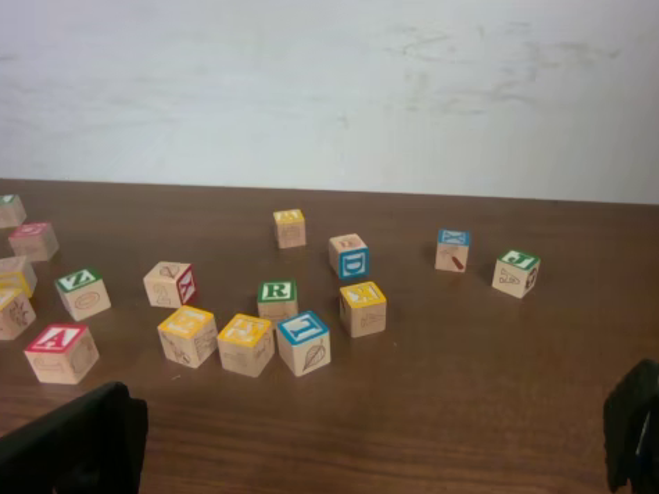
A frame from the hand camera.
range to point (29, 185) ... 0.69 meters
point (498, 322) depth value ... 0.39 meters
point (197, 194) depth estimate ... 0.65 meters
3D distance between point (36, 204) and point (212, 22) ... 0.34 meters
